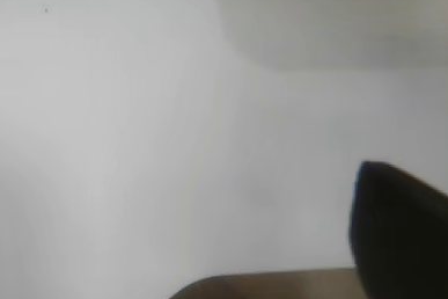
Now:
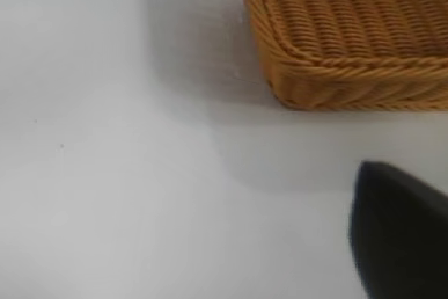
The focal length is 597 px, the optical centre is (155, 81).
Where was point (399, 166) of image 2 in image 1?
[424, 41]
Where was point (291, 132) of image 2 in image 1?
out of view
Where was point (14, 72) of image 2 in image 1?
out of view
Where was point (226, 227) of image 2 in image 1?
[228, 106]
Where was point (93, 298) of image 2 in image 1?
[82, 178]
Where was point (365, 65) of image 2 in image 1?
out of view
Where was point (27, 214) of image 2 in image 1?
[10, 86]
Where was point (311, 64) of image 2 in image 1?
out of view
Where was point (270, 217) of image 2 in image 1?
[276, 95]
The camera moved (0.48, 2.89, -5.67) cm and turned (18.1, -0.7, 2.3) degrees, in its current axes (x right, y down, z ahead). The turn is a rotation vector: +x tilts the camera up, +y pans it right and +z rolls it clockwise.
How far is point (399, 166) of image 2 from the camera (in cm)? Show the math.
Match in image 1: (424, 41)
Lens distortion: small
Corrected for the turn = (424, 41) rotated by (-18.1, 0.7, -2.3) degrees = (442, 222)
Shift in y = 222 - 166 = 56 px
Pixels from centre = 222 - 81 = 141 px
Depth = (focal length * move down - pixels from centre * move ahead) / shift = (597 * 2.89 - 141 * (-5.67)) / 56 = (1725.33 - (-799.47)) / 56 = 2524.8 / 56 = 45.1 cm
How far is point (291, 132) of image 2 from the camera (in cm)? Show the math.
Match in image 1: out of view, so can't triangulate
Estimated depth ≈ 45.7 cm
